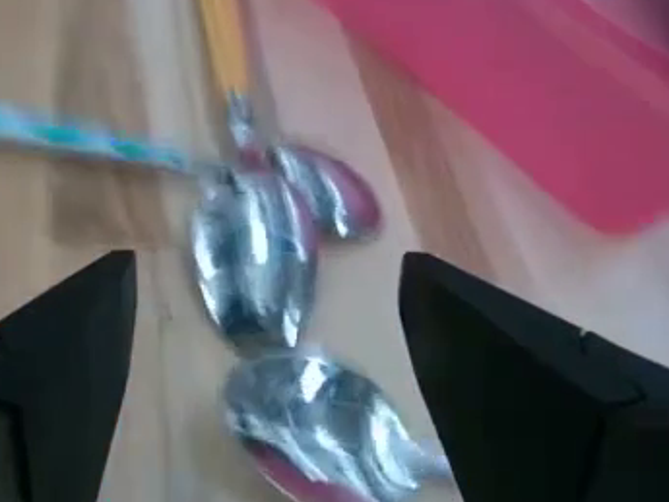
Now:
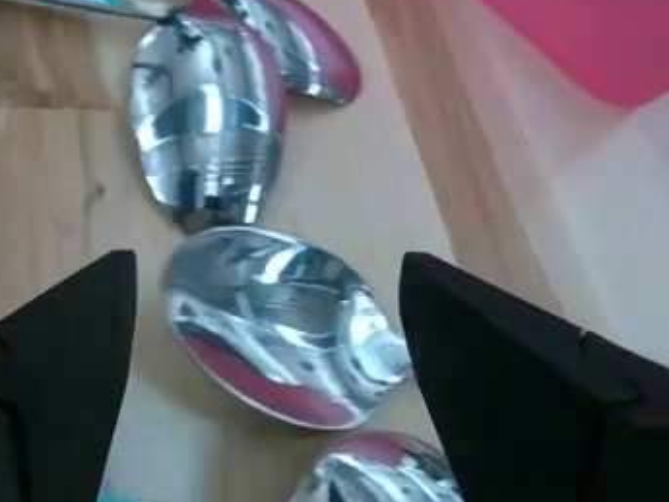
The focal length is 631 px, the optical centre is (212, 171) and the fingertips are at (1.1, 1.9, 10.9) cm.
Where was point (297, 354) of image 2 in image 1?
[332, 459]
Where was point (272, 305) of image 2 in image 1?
[313, 418]
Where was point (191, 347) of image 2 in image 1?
[249, 453]
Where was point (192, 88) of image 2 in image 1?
[241, 224]
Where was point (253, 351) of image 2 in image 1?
[299, 458]
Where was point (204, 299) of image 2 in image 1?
[259, 415]
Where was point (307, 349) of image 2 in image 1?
[340, 455]
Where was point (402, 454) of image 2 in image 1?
out of view
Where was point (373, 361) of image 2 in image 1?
[394, 466]
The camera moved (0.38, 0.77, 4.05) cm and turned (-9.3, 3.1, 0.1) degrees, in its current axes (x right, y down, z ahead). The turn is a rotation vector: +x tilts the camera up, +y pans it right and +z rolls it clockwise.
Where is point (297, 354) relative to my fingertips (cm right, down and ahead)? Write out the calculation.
Match in image 1: (332, 459)
Lens distortion: small, but there's too little parallax to triangulate reliably
Depth ≈ 12.7 cm
Right of the camera = (x - centre x) * depth / focal length = (297 - 212) * 12.7 / 631 = 1.7 cm
Down from the camera = (y - centre y) * depth / focal length = (354 - 171) * 12.7 / 631 = 3.7 cm
Offset = (right, down, depth) - fingertips = (1.7, 3.7, 12.7) - (1.1, 1.9, 10.9) = (0.6, 1.8, 1.8) cm
Between the fingers? no
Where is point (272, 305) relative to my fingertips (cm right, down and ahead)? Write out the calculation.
Match in image 1: (313, 418)
Lens distortion: small
Without the rotation = (313, 418) rotated by (9.3, -3.1, -0.1) degrees = (275, 305)
Shift in x = 275 - 272 = 3 px, too small to triangulate
Depth ≈ 12.7 cm
Right of the camera = (x - centre x) * depth / focal length = (272 - 212) * 12.7 / 631 = 1.2 cm
Down from the camera = (y - centre y) * depth / focal length = (305 - 171) * 12.7 / 631 = 2.7 cm
Offset = (right, down, depth) - fingertips = (1.2, 2.7, 12.7) - (1.1, 1.9, 10.9) = (0.1, 0.8, 1.8) cm
Between the fingers? maybe
